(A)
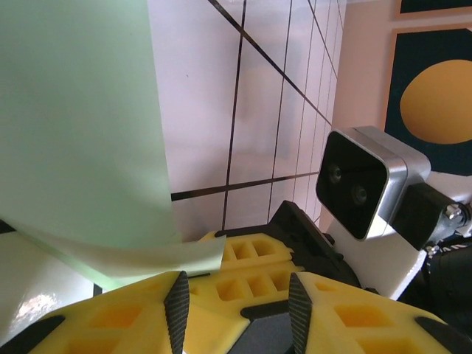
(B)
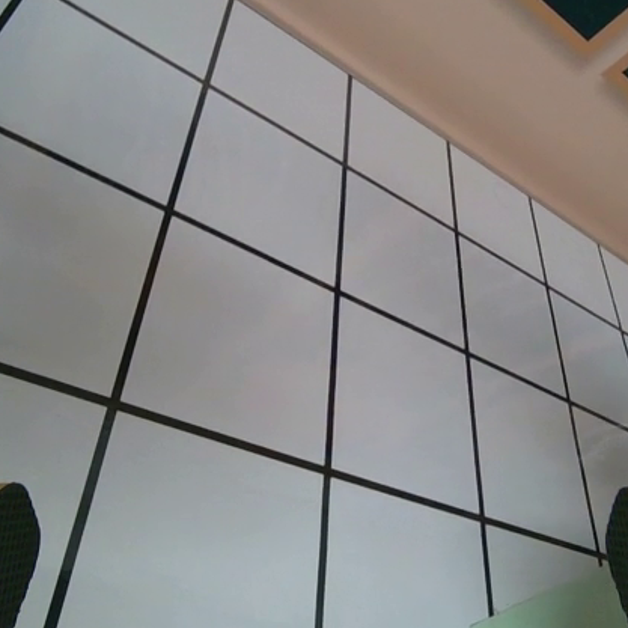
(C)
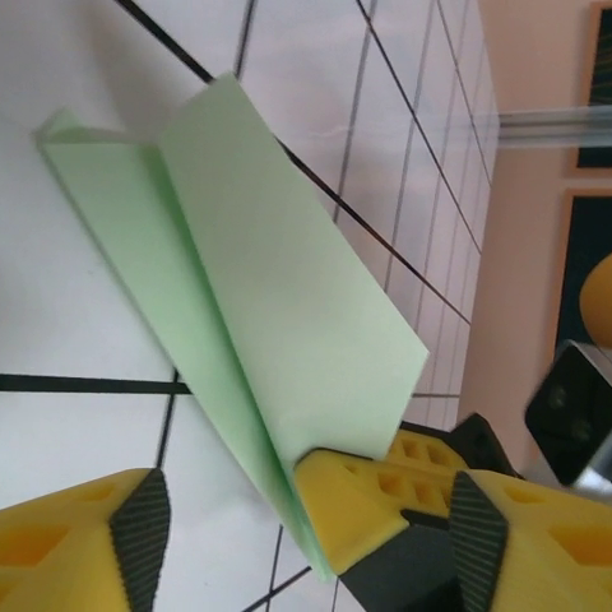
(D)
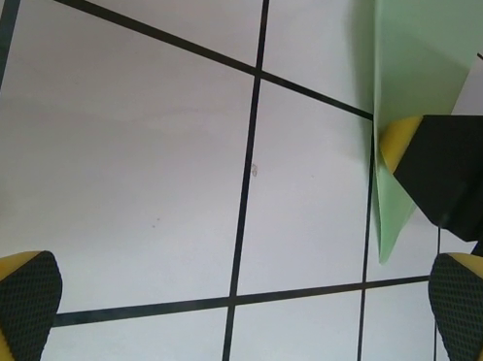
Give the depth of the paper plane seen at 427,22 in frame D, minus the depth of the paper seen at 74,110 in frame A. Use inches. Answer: 6.8 inches
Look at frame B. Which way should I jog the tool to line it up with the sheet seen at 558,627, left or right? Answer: Right
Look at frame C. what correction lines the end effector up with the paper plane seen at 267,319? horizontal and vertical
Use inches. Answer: 0.5 inches left, 0.2 inches up
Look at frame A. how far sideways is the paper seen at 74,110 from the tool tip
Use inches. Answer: 2.0 inches left
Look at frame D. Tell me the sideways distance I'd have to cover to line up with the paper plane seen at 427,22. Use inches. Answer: 4.9 inches right
